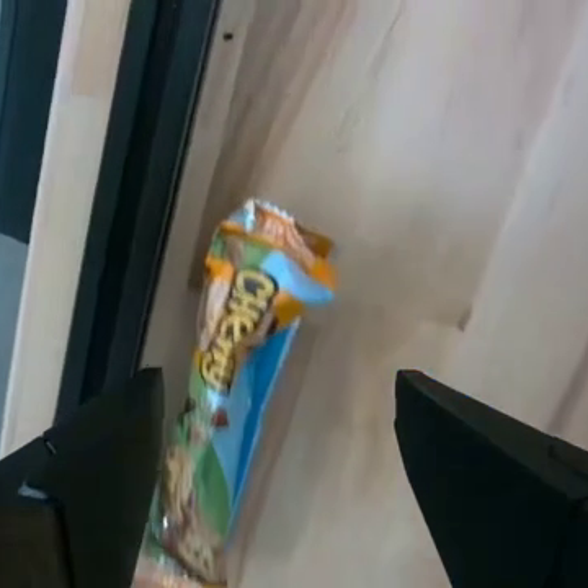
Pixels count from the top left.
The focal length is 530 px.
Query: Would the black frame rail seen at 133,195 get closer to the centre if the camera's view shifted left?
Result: yes
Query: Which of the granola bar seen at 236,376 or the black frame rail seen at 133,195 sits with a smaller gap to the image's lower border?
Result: the granola bar
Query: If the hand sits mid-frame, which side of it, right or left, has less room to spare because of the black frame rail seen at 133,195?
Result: left
